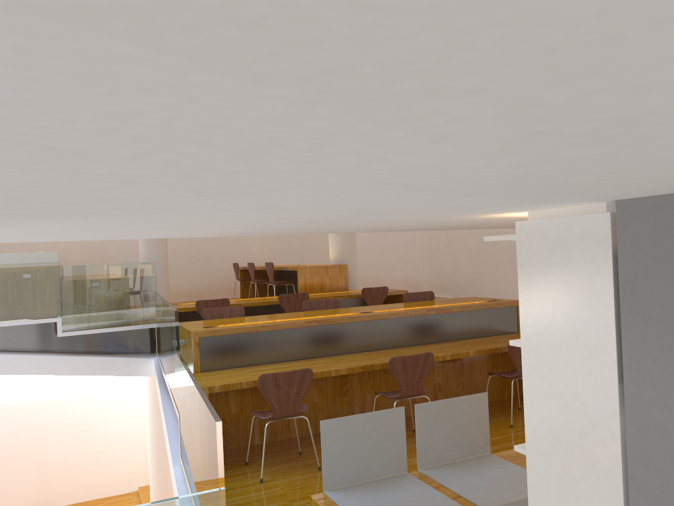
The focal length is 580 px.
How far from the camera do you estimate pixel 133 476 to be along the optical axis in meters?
10.6

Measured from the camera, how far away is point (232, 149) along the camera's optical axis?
1.80ft

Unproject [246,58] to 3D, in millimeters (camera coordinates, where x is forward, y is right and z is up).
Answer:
(300, -47, 100)

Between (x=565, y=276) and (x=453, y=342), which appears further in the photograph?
(x=453, y=342)

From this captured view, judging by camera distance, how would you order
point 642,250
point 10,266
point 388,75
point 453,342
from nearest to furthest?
point 388,75
point 642,250
point 453,342
point 10,266

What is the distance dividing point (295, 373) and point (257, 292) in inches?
265

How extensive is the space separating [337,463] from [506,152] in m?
2.41

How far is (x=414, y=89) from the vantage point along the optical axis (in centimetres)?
37

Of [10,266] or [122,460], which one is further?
[122,460]

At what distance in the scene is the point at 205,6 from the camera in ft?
0.78

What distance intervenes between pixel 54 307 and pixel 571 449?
6.47 meters

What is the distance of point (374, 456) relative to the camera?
9.35 feet

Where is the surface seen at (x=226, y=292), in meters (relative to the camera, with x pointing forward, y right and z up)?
(11.39, -2.16, -0.78)

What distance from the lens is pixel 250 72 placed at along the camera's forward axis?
1.06 feet

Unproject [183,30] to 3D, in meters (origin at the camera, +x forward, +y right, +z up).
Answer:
(0.26, -0.07, 0.10)

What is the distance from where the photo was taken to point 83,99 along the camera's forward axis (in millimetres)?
361

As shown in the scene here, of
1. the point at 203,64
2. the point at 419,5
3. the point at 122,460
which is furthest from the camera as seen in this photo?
the point at 122,460

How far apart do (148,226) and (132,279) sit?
231 inches

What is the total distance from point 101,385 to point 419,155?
1110cm

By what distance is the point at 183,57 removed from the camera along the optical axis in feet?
0.97

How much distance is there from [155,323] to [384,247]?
5.00m

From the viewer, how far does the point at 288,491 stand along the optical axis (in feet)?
11.8

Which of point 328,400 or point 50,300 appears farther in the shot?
point 50,300
